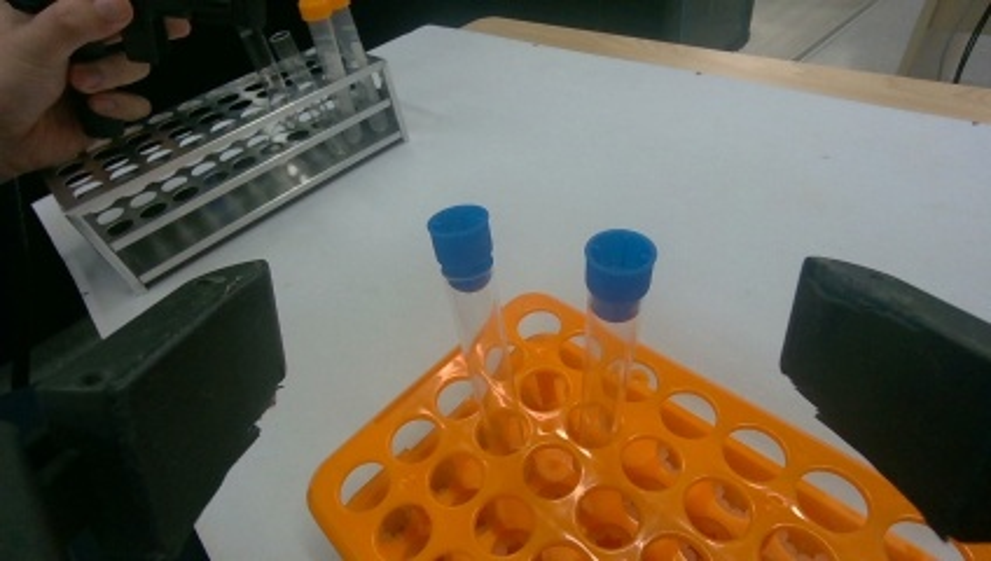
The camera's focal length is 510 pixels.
Q1. If the metal rack at column 227, row 155 were knocked straight sideways toward the closer of the photo's left and right edges, which edge would it head for, right or left?
a) right b) left
A1. b) left

Q2. Would the horizontal pixel coordinate of the centre be smaller than that of the orange plastic rack at column 714, row 485?
a) no b) yes
A2. b) yes

Q3. In a list sorted by decreasing x-coordinate, would an object exactly at the image centre come after or before the orange plastic rack at column 714, row 485?
a) after b) before
A3. a) after

